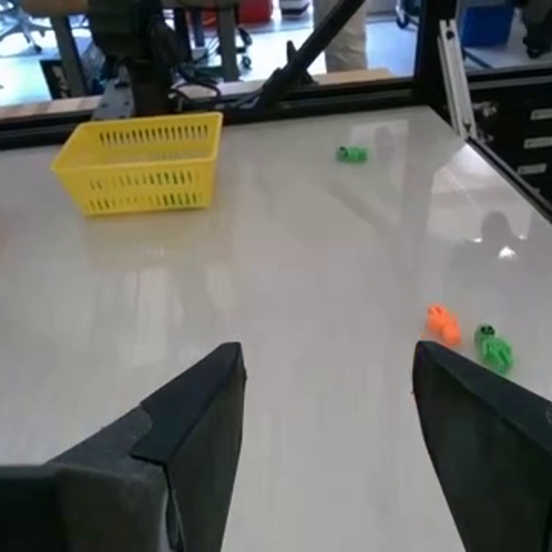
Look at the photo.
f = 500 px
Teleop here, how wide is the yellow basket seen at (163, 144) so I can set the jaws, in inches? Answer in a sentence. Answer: The estimated width of the yellow basket seen at (163, 144) is 5.7 inches.
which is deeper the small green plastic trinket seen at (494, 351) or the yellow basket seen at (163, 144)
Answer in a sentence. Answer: Looking at the small green plastic trinket seen at (494, 351) and the yellow basket seen at (163, 144), the one further back is the yellow basket.
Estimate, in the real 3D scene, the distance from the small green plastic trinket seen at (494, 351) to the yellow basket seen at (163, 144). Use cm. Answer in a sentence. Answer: Between the small green plastic trinket seen at (494, 351) and the yellow basket seen at (163, 144), the distance is 39.4 centimeters.
